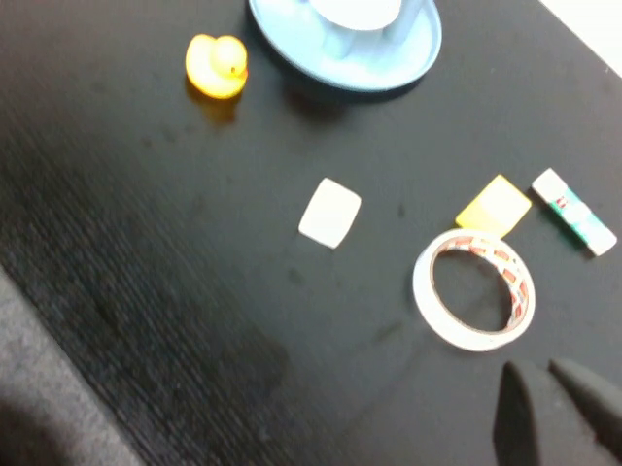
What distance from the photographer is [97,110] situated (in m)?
0.465

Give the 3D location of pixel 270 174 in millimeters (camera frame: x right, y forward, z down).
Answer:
(-27, 483, -54)

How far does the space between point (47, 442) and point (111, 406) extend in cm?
72.2

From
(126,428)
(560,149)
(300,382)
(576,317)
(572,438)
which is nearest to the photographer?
(572,438)

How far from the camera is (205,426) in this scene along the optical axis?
0.382 metres

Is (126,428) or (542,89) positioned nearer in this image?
(126,428)

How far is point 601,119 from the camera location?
2.062 feet

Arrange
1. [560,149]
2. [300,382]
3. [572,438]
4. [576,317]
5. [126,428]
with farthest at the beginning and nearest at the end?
1. [560,149]
2. [576,317]
3. [300,382]
4. [126,428]
5. [572,438]

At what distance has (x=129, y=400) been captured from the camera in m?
0.377

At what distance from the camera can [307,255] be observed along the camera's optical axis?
45.8 centimetres

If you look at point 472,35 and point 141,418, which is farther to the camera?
point 472,35

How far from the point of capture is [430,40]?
603 millimetres

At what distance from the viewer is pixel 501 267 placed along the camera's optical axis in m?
0.499

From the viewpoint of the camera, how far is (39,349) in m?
1.036

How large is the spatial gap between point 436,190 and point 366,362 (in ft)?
0.584

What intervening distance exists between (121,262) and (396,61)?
333mm

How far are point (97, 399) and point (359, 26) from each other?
0.344m

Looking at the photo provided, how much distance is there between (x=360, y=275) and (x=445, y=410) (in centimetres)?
11.8

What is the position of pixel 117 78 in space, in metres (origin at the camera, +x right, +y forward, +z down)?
(-0.152, 0.483, -0.133)

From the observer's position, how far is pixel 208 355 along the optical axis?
40.2cm

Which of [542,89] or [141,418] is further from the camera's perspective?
[542,89]

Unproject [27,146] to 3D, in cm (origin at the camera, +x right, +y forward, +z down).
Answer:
(-20.3, 43.6, -7.0)

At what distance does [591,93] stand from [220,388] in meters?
0.515
